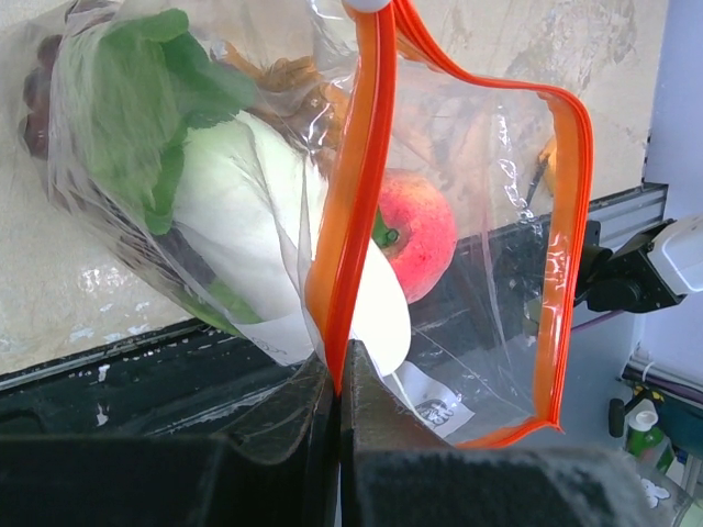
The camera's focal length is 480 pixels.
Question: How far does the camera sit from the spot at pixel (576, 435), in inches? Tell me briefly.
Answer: Along the camera's viewing axis, the spot at pixel (576, 435) is 28.0 inches out.

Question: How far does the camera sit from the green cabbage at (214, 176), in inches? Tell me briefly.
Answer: Along the camera's viewing axis, the green cabbage at (214, 176) is 6.6 inches out.

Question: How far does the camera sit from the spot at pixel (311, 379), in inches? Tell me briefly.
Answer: Along the camera's viewing axis, the spot at pixel (311, 379) is 4.1 inches out.

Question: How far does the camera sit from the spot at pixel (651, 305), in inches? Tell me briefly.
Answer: Along the camera's viewing axis, the spot at pixel (651, 305) is 17.1 inches out.

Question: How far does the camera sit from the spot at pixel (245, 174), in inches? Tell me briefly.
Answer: Along the camera's viewing axis, the spot at pixel (245, 174) is 6.7 inches out.

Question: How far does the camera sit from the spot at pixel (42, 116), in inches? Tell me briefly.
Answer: Along the camera's viewing axis, the spot at pixel (42, 116) is 9.9 inches out.

